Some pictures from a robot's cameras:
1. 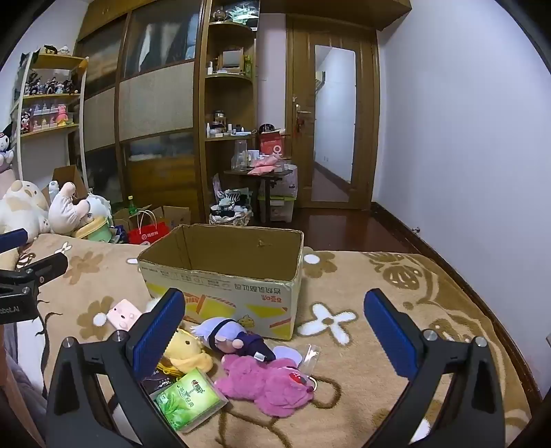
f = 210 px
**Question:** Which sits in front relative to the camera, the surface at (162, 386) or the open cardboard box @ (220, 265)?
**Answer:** The surface at (162, 386).

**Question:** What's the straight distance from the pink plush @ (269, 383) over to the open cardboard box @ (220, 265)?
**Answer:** Roughly 27.2 centimeters.

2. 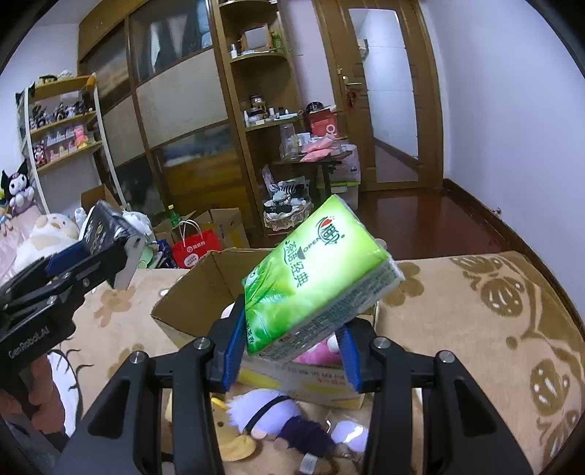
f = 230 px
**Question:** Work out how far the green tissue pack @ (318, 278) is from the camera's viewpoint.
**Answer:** Roughly 8.6 centimeters.

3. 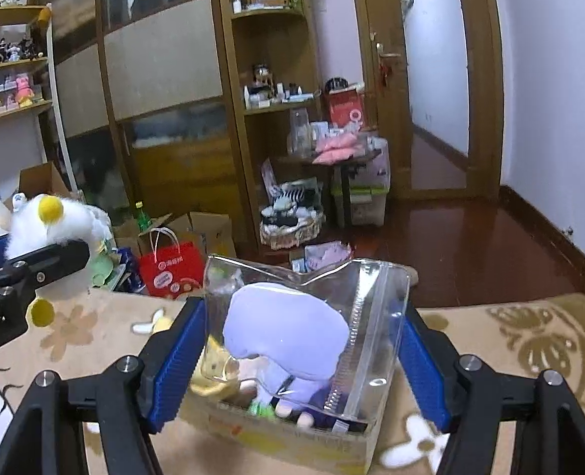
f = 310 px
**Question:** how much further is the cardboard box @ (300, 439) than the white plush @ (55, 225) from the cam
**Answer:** Roughly 9.6 centimeters.

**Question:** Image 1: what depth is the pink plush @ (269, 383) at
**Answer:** Roughly 18.3 centimeters.

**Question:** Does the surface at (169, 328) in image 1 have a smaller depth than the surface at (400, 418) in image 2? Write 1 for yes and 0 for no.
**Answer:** 0

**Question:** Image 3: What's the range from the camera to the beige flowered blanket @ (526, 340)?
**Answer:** Roughly 32.7 centimeters.

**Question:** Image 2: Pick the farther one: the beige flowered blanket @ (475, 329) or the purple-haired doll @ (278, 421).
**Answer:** The beige flowered blanket.

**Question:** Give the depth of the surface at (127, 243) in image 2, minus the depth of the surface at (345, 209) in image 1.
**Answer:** -200.1 centimeters.

